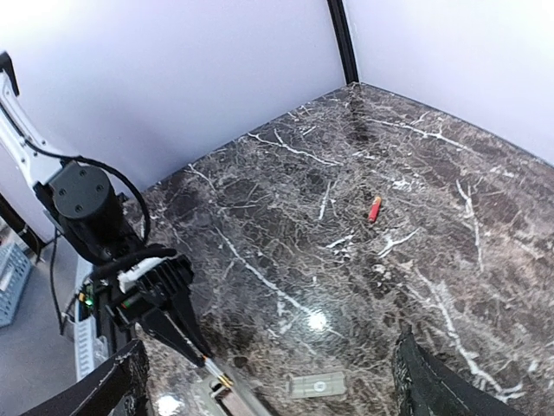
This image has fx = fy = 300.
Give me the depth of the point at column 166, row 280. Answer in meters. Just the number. 0.204
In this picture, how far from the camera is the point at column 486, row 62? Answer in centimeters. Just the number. 40.3
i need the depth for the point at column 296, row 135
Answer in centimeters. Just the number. 63.5
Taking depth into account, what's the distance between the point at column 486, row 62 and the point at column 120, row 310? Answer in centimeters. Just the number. 67.4
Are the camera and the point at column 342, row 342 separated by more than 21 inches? Nope.
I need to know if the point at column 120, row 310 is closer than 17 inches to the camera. Yep.
